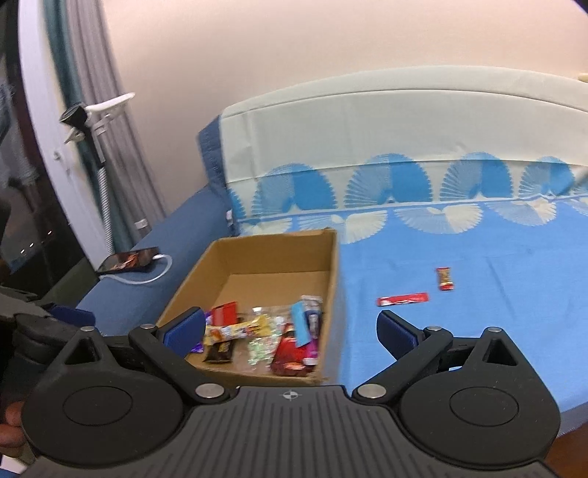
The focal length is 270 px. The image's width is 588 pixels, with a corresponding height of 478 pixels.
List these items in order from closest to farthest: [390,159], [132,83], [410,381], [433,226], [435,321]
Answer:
[410,381]
[435,321]
[433,226]
[390,159]
[132,83]

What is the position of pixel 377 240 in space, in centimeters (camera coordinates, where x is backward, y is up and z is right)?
(-69.5, 1.6, 22.1)

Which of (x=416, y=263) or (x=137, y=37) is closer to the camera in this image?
(x=416, y=263)

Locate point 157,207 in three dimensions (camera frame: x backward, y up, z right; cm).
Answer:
(-115.6, 17.8, -62.1)

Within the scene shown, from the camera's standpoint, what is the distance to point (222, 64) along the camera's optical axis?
0.818 m

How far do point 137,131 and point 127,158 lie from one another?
6.48 inches

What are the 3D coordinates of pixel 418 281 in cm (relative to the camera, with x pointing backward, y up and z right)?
(-53.2, -7.3, 26.5)

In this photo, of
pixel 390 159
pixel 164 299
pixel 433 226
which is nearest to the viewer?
pixel 164 299

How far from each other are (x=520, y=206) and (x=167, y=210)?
56.66 inches

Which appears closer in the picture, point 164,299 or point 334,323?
point 334,323

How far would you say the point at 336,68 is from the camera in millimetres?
761

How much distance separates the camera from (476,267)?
50.8 cm

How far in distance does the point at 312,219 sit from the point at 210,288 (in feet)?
1.323

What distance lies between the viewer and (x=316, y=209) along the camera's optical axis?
849 mm

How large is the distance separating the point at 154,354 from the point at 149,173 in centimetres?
126.9

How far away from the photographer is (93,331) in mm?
77

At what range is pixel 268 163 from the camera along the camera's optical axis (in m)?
0.819

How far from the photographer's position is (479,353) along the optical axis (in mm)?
66

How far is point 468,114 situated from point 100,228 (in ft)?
4.933

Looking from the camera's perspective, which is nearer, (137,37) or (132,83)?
(137,37)

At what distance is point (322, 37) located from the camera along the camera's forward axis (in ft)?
2.309

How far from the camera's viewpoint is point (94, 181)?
0.861m

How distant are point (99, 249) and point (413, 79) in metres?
1.426
